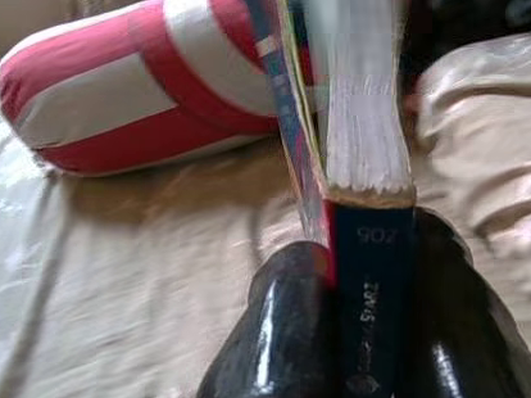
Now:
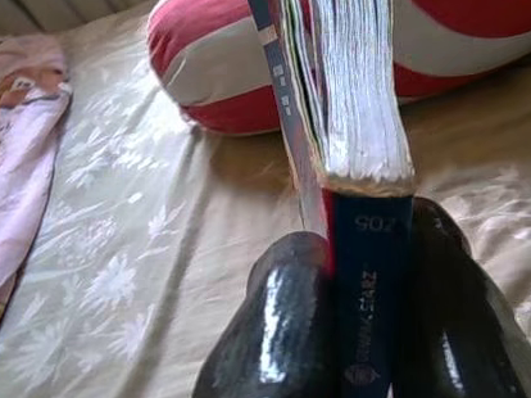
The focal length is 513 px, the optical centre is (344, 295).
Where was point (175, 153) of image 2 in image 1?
[30, 196]
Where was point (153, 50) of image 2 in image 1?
[3, 98]
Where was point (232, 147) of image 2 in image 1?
[90, 186]
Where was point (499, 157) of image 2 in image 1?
hidden
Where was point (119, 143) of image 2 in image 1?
out of view
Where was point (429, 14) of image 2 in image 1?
[258, 67]
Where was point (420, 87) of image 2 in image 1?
[258, 127]
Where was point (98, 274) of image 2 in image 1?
out of view
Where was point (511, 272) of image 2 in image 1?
hidden
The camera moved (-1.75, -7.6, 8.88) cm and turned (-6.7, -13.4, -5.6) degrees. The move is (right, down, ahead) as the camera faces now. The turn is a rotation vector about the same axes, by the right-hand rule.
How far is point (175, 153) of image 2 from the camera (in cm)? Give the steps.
Same point in image 1: (30, 196)
Lens distortion: small
Without the rotation = (30, 196) rotated by (6.7, 13.4, 5.6) degrees = (182, 123)
Parallax in y = 123 - 153 = -30 px
Pixels from centre = 123 - 295 = -172 px
Depth = (focal length * move down - pixels from centre * move ahead) / parallax = (513 * (-7.6) - (-172) * 8.88) / (-30) = (-3898.8 - (-1527.36)) / (-30) = -2371.44 / (-30) = 79.0 cm
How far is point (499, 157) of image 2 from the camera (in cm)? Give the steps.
Same point in image 1: hidden, so can't triangulate
Estimated depth ≈ 56.0 cm
